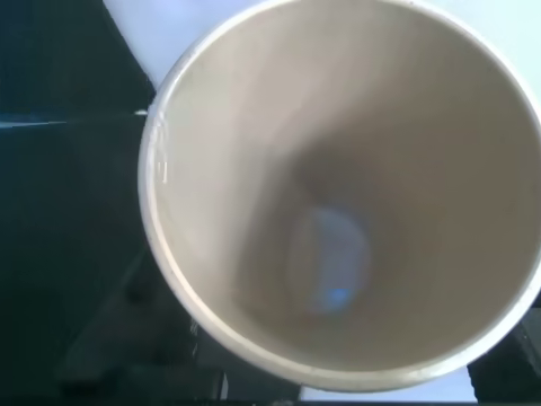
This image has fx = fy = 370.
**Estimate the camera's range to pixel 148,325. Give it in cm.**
7.5 centimeters

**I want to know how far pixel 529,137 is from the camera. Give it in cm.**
7.1 centimeters

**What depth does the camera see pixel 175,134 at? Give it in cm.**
7.8 centimeters

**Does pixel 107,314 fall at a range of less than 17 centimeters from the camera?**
Yes

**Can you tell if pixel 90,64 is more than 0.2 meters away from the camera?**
Yes

